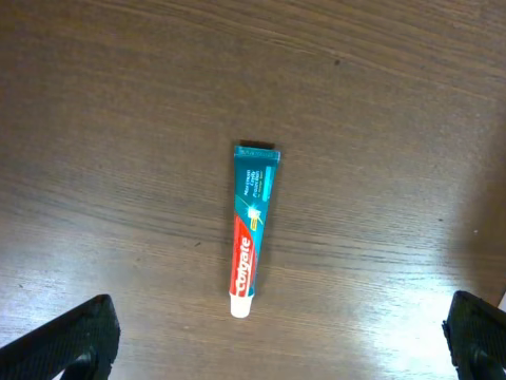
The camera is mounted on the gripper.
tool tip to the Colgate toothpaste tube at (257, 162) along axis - 6.9 in
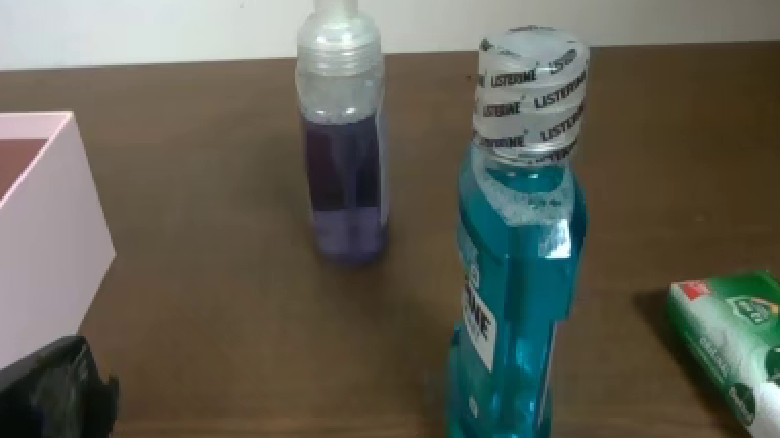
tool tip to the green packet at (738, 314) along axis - 6.4 in
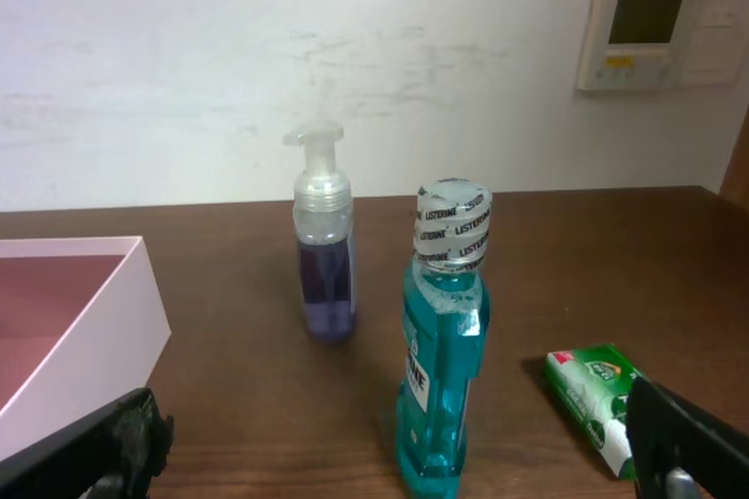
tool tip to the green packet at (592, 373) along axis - 6.4 in
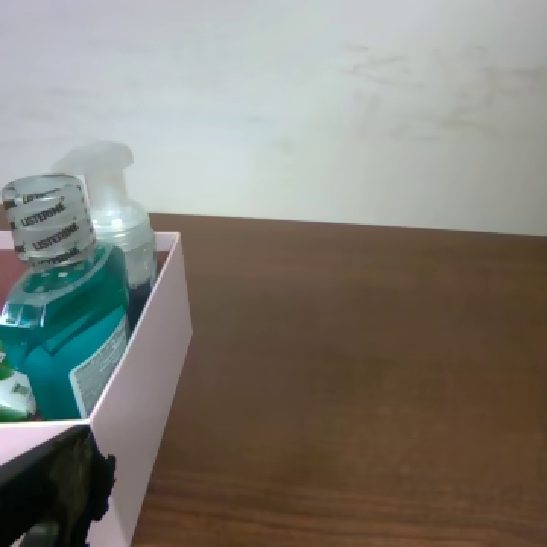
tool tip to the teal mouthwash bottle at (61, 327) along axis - 4.6 in
